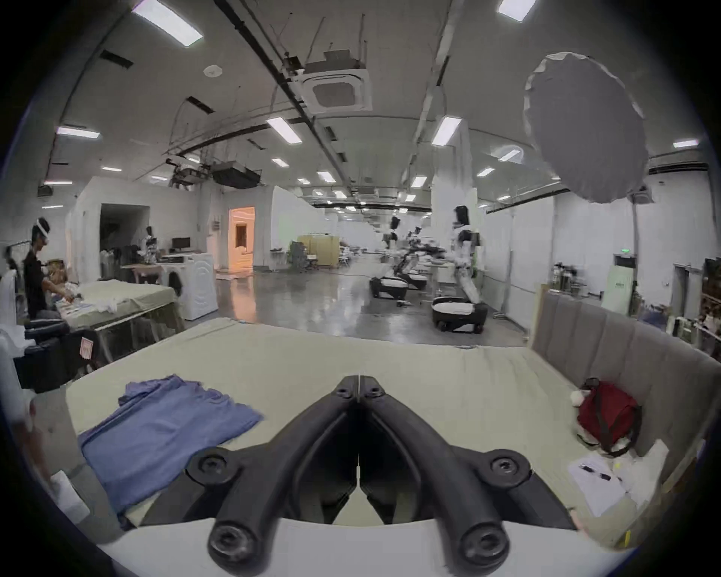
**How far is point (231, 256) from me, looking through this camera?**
6.98 m

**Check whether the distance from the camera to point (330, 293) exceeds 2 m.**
Yes

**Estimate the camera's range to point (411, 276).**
4.87 m

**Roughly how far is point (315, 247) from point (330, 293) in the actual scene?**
3.91 m

